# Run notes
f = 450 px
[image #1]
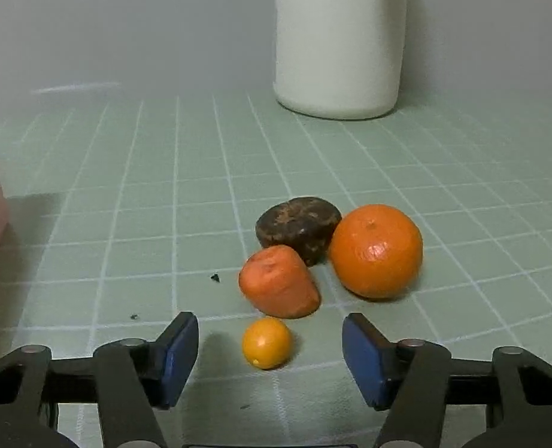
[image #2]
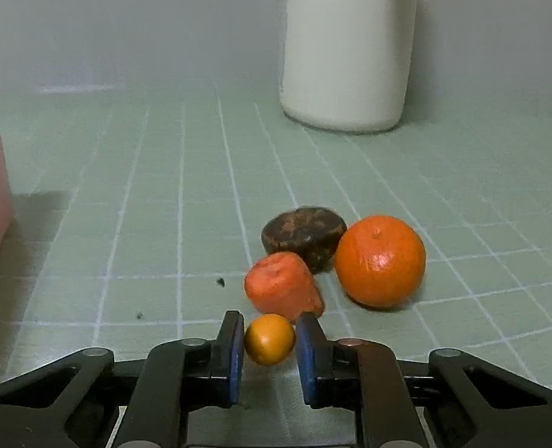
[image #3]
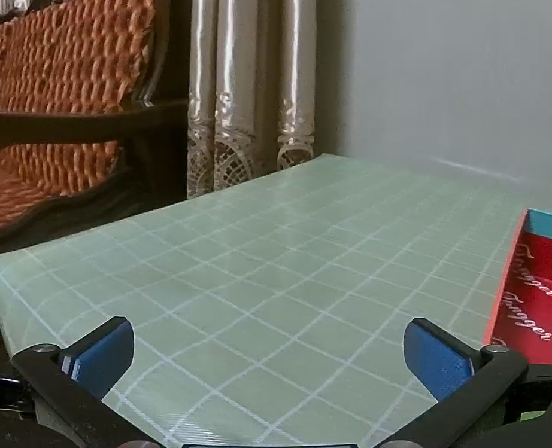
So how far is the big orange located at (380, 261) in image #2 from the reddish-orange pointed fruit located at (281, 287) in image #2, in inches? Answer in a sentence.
The Euclidean distance from the big orange located at (380, 261) in image #2 to the reddish-orange pointed fruit located at (281, 287) in image #2 measures 1.7 in.
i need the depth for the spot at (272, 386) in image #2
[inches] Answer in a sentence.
The z-distance from the camera to the spot at (272, 386) in image #2 is 6.5 in.
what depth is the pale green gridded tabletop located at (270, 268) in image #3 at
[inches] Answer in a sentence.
From the look of it, the pale green gridded tabletop located at (270, 268) in image #3 is 13.6 in from the camera.
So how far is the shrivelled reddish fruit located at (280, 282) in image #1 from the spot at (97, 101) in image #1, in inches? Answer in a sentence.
The straight-line distance between the shrivelled reddish fruit located at (280, 282) in image #1 and the spot at (97, 101) in image #1 is 16.1 in.
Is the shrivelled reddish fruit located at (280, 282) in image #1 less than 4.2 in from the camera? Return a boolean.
False
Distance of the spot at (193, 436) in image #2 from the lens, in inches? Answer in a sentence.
The range from the camera to the spot at (193, 436) in image #2 is 5.7 in.
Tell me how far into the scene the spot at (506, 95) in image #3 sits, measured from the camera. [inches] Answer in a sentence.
From where the picture was taken, the spot at (506, 95) in image #3 is about 22.4 in away.
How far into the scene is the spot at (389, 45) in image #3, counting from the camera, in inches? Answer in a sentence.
The spot at (389, 45) in image #3 sits 26.2 in from the camera.
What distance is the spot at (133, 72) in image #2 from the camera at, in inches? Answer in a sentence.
The spot at (133, 72) in image #2 lies at roughly 19.1 in from the camera.
